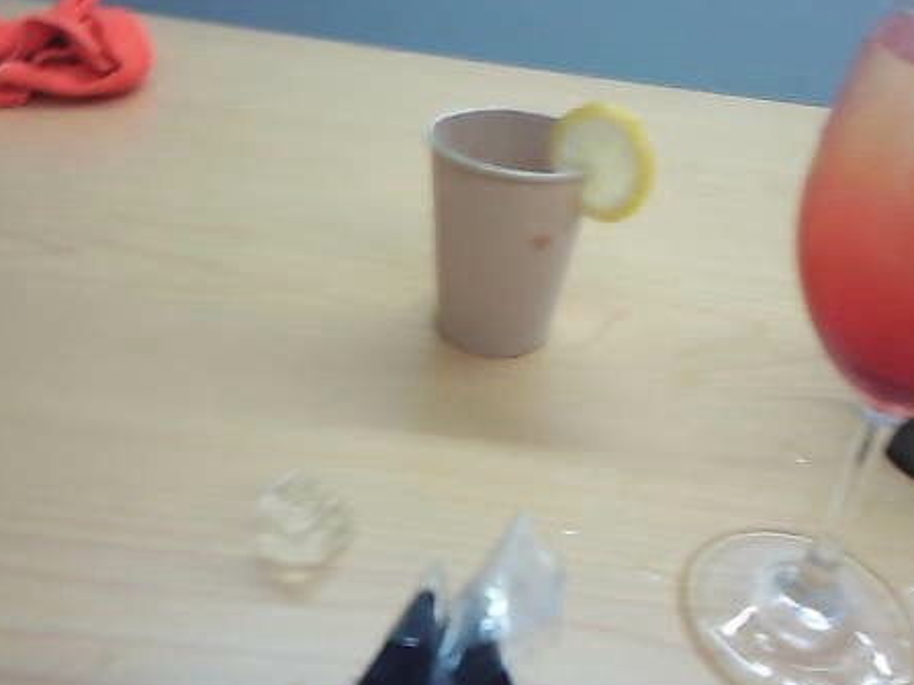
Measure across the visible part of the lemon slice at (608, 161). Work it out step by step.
True span: about 4.5 cm
Edges: (575, 110), (637, 206)
Span in the image = sqrt((637 - 575)^2 + (206 - 110)^2) = 114 px
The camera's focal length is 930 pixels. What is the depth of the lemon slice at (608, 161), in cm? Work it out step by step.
Depth = focal length * true span / span in the image = 930 * 4.5 / 114 = 36.7 cm
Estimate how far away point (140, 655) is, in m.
0.26
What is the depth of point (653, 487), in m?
0.35
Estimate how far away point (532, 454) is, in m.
0.36
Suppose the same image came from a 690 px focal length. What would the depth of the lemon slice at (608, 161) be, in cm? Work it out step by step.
Depth = focal length * true span / span in the image = 690 * 4.5 / 114 = 27.2 cm
